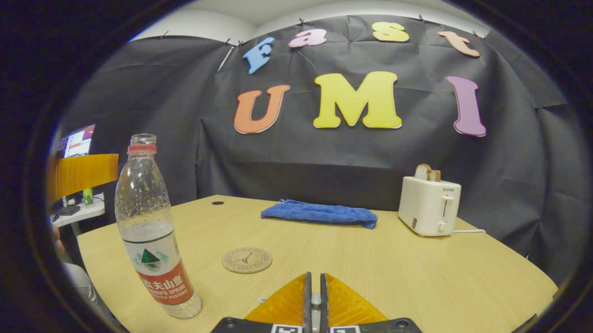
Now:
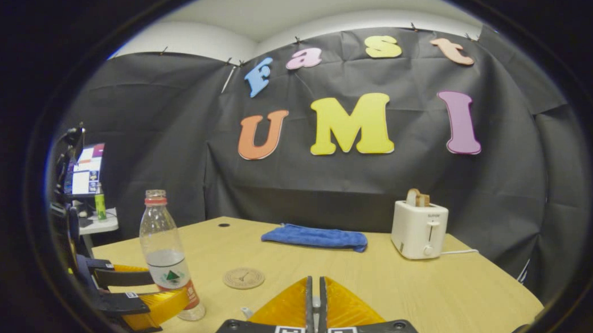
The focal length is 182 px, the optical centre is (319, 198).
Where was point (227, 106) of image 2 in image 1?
[223, 83]
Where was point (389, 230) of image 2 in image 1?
[395, 208]
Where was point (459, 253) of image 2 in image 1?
[468, 233]
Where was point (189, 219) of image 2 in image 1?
[179, 199]
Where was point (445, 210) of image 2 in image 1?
[458, 186]
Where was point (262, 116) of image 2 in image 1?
[261, 91]
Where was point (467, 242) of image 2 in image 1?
[473, 223]
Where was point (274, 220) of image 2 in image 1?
[272, 197]
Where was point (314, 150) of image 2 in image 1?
[317, 123]
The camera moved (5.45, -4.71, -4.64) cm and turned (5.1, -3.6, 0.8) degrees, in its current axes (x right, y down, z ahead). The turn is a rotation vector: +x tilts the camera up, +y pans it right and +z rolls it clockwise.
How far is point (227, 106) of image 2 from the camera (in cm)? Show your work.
In image 1: (223, 83)
Lens distortion: too large to triangulate
Estimated depth ≈ 96.1 cm
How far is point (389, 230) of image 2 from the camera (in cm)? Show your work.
In image 1: (395, 208)
Lens distortion: too large to triangulate
Estimated depth ≈ 68.0 cm
